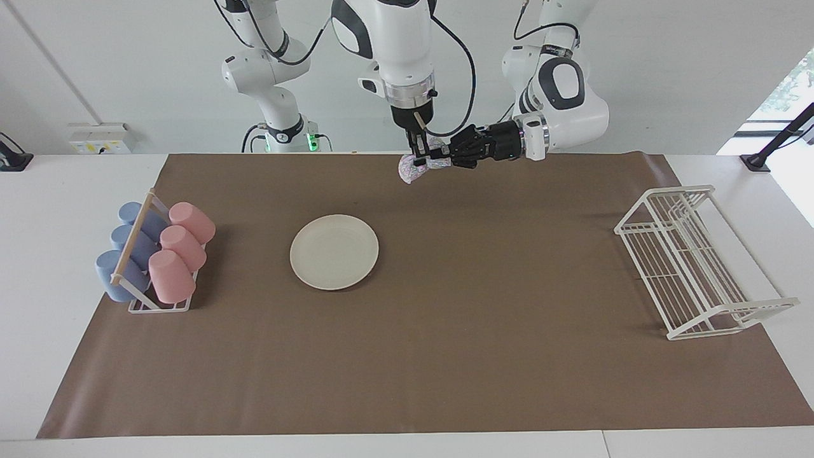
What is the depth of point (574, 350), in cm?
88.5
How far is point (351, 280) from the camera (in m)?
0.97
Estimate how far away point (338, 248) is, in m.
1.02
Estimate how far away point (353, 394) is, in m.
0.82
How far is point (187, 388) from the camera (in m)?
0.82
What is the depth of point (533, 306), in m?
0.95
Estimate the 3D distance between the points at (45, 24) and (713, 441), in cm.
242.2
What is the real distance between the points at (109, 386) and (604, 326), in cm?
110.4
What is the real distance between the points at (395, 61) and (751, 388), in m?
1.01
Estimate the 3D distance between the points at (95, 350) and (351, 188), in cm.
71.8
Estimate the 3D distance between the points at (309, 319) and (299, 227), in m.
0.27
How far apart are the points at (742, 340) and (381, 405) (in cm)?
85.1
